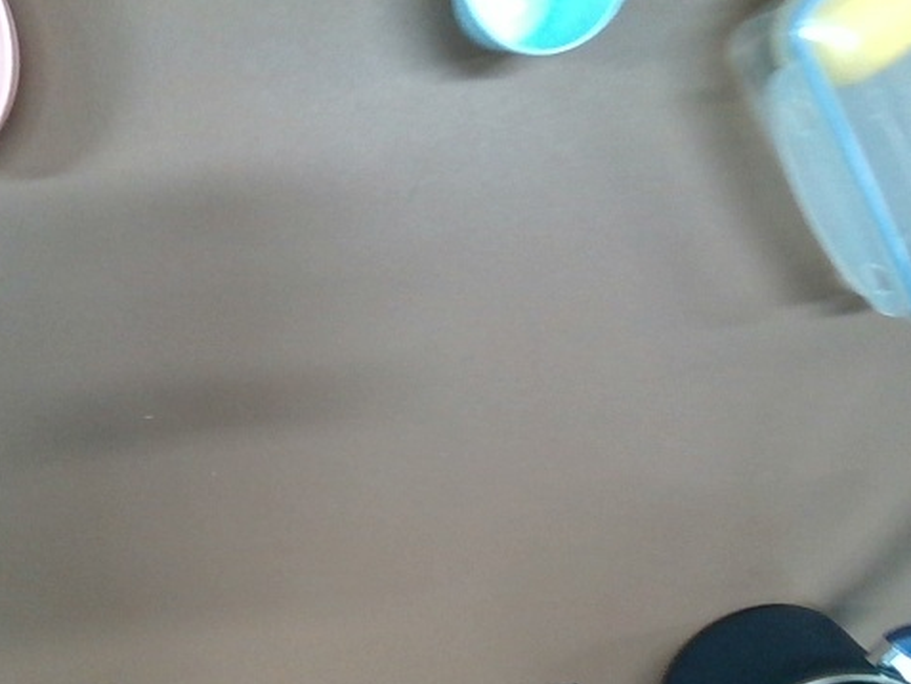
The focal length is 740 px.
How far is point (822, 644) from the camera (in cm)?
50.9
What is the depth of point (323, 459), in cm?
48.8
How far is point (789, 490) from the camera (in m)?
0.521
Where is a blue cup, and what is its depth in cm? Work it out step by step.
Position in the image: (514, 8)
Edges: (455, 10), (617, 10)
Size in the image = 617 - 455 = 162 px
Actual size ≈ 7.8 cm
Distance from the camera = focal length · actual size / size in the image = 740 · 7.8 / 162 = 35.6 cm
